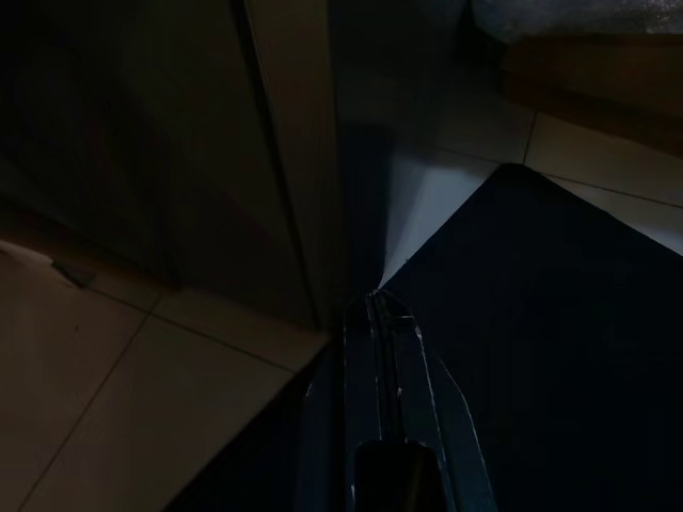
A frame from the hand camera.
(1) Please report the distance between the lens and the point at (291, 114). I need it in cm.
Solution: The point at (291, 114) appears at a camera distance of 31.7 centimetres.
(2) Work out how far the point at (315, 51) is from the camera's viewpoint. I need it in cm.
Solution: Looking through the camera, the point at (315, 51) is about 25.7 centimetres away.
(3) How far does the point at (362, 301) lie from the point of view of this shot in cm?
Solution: The distance between the lens and the point at (362, 301) is 10.0 centimetres.
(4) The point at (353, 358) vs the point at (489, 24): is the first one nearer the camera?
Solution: yes
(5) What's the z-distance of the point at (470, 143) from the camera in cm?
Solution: The point at (470, 143) has a depth from the camera of 93.3 centimetres.
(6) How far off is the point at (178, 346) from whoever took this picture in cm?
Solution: From the lens, the point at (178, 346) is about 79.9 centimetres away.
